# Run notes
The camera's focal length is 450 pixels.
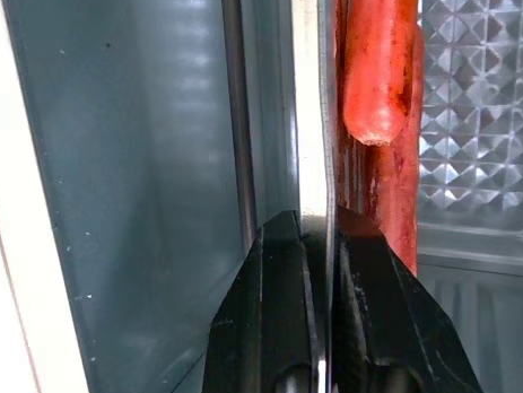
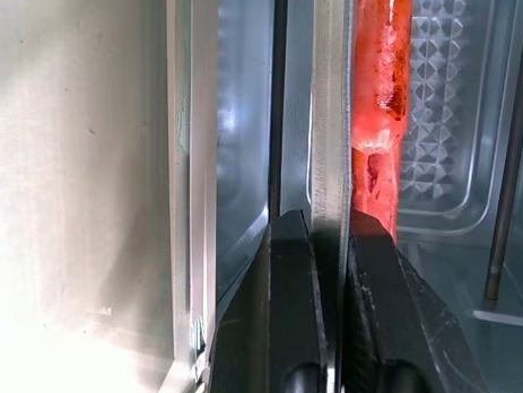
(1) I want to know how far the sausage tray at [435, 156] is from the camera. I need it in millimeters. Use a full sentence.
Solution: From the viewpoint of this photo, the sausage tray at [435, 156] is 323 millimeters away.
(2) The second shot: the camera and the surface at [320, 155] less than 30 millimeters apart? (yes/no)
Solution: No.
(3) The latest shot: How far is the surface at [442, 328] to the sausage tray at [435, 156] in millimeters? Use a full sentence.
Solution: In the real scene, the surface at [442, 328] and the sausage tray at [435, 156] are separated by 285 millimeters, point to point.
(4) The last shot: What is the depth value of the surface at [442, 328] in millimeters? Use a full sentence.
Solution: The z-distance from the camera to the surface at [442, 328] is 61 millimeters.
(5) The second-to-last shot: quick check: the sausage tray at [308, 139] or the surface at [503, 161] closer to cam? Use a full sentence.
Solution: Depth-wise, of the sausage tray at [308, 139] and the surface at [503, 161], the nearer is the sausage tray at [308, 139].
